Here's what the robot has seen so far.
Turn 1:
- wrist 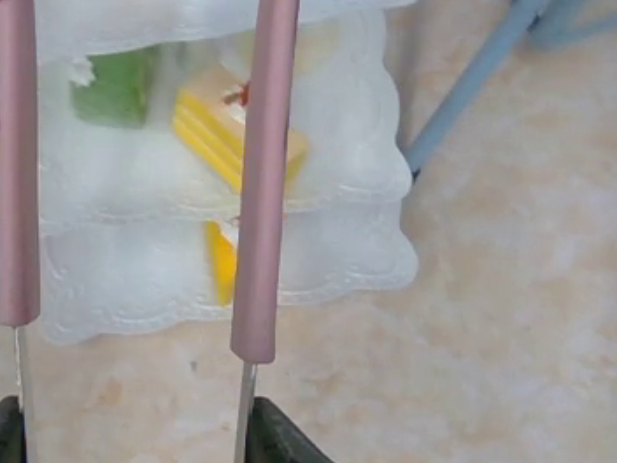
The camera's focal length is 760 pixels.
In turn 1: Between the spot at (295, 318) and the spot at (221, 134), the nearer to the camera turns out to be the spot at (221, 134).
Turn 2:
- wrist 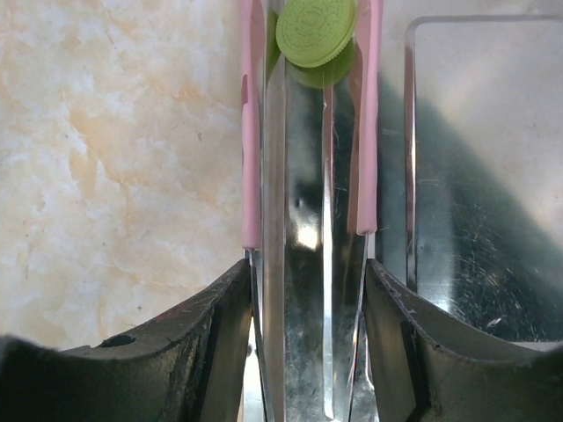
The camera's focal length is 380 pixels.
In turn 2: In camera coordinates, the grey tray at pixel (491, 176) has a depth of 0.191 meters.
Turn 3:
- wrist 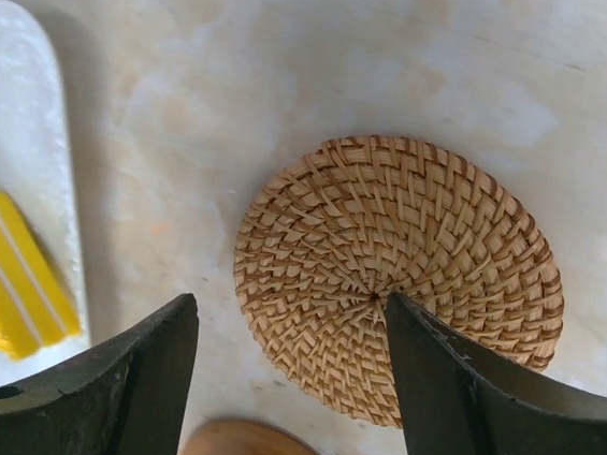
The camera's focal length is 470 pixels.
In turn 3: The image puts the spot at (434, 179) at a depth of 0.132 meters.
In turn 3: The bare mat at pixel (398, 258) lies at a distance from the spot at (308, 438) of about 0.100 meters.
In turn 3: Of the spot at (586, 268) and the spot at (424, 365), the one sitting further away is the spot at (586, 268).
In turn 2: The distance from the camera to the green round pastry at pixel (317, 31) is 0.192 meters.
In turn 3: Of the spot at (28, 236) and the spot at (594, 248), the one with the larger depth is the spot at (28, 236).
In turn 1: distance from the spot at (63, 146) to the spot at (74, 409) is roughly 0.188 meters
